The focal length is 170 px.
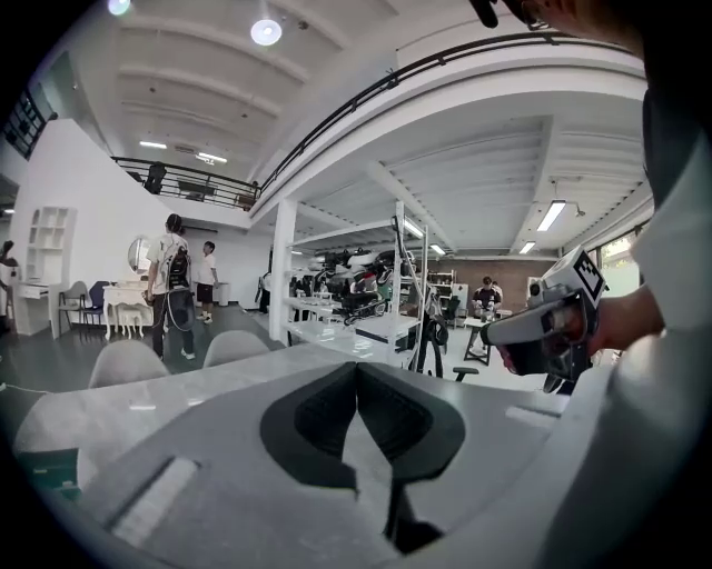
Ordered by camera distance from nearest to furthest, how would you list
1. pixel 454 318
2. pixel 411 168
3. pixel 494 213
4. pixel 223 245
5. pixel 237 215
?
pixel 411 168 → pixel 494 213 → pixel 237 215 → pixel 223 245 → pixel 454 318

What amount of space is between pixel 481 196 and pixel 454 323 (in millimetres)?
4332

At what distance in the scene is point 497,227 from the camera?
3.320 m

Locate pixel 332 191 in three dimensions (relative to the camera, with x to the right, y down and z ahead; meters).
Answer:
(-0.423, -1.632, 2.848)

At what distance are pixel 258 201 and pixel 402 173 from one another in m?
3.270

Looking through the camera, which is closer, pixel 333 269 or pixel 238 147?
pixel 333 269

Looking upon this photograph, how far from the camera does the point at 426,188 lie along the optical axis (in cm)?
243.8

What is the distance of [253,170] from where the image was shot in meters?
5.521

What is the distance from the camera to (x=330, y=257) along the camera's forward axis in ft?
5.580

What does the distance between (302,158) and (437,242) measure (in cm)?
439.3

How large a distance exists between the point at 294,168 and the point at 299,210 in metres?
1.201

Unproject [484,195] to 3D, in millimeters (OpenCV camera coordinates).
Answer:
(2177, -1446, 2233)

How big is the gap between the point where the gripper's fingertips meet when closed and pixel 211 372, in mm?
705

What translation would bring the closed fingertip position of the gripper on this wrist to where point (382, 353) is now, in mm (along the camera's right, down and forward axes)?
(281, 736, 1590)

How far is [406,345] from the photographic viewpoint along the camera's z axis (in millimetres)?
1837

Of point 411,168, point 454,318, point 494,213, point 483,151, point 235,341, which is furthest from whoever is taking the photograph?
point 454,318

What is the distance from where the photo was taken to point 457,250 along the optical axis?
5585 millimetres

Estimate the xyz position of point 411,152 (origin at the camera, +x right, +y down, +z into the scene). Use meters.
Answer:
(0.687, -1.577, 1.715)

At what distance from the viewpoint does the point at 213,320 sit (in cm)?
312.5

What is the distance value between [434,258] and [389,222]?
504.8cm

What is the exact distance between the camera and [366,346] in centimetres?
191.6

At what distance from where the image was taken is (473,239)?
14.773 feet

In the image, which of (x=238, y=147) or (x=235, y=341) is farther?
(x=238, y=147)

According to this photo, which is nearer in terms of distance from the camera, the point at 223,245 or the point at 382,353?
the point at 382,353

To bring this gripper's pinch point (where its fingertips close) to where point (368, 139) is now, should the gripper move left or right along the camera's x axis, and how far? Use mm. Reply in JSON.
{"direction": "right", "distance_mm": 123}

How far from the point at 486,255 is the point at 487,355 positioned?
12.874 ft

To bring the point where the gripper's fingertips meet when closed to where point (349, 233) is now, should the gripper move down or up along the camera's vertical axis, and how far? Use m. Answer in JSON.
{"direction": "up", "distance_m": 0.529}
